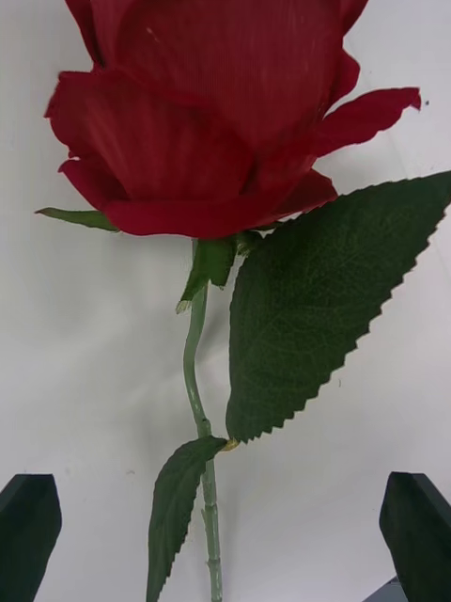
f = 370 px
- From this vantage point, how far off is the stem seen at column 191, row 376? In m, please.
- 0.157 metres
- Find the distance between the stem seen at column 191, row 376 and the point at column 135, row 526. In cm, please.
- 8.1 centimetres
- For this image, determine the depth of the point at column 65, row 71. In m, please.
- 0.116 metres
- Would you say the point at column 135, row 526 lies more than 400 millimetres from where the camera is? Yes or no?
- No
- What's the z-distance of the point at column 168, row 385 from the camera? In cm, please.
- 15.6 centimetres
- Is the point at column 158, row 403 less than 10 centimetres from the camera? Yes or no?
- No
